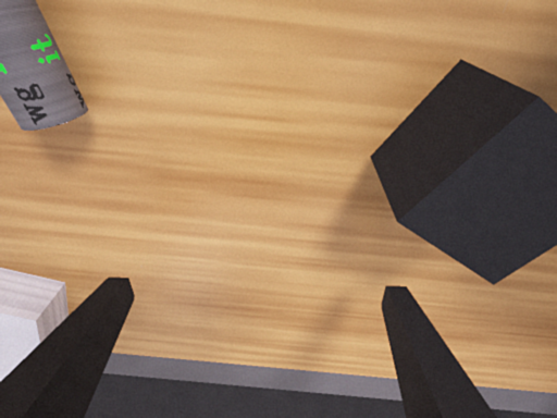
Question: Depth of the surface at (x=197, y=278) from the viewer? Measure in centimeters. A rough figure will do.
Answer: 15

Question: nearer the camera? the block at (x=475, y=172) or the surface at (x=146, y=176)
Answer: block at (x=475, y=172)

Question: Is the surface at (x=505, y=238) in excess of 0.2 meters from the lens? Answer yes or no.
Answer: no

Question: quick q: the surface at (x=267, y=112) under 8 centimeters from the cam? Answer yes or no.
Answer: no

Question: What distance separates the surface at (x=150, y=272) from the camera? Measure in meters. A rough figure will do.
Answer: 0.15

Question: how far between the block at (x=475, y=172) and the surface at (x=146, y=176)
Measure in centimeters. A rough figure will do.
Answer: 10

